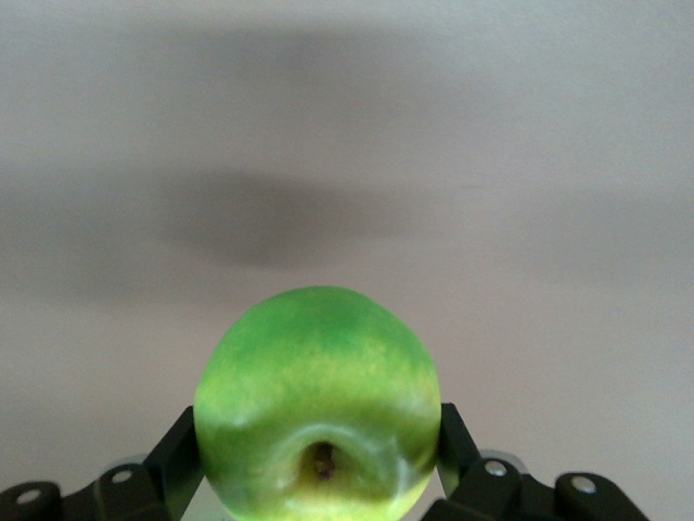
depth at the apple at [319, 380] - 11.3 centimetres
the surface at [162, 447] depth estimate - 12.1 centimetres
